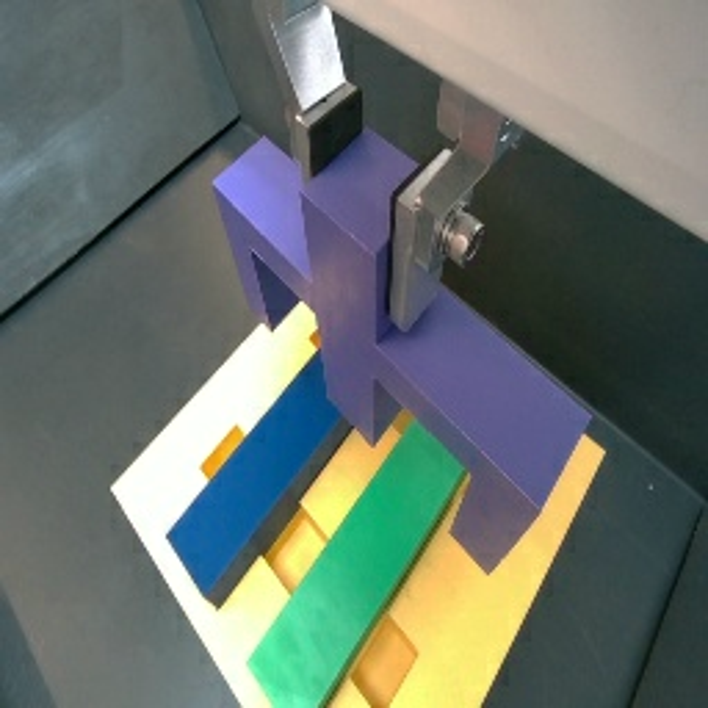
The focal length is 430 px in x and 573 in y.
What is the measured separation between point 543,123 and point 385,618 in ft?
0.772

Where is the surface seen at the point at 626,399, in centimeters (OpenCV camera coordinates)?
(21.0, 2.6, 32.1)

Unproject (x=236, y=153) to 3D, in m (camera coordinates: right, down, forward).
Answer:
(-0.126, -0.173, 0.497)

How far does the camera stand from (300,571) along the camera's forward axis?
278 millimetres

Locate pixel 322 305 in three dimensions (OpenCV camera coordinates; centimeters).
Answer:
(-0.9, -1.4, 16.8)

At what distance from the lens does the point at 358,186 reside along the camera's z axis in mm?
137

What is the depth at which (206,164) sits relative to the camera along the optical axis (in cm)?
49.1

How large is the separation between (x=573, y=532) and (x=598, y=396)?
8.5 cm

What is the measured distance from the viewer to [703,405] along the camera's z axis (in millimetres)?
281

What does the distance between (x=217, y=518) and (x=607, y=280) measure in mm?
274

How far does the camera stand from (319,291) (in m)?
0.163

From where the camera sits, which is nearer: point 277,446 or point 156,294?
point 277,446

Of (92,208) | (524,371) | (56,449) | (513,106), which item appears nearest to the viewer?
(513,106)

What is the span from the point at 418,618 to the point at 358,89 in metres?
0.207

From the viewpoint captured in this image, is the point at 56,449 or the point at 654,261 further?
the point at 56,449

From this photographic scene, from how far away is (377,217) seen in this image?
0.131m

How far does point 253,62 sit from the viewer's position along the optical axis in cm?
45.2

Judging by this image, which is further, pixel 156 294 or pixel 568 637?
pixel 156 294

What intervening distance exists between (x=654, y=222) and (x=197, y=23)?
48.4 cm

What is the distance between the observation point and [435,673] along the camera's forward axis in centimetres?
23.0

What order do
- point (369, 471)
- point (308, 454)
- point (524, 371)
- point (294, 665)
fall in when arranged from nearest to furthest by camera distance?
point (524, 371) → point (294, 665) → point (308, 454) → point (369, 471)

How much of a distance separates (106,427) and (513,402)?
1.115ft

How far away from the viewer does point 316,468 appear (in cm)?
27.1
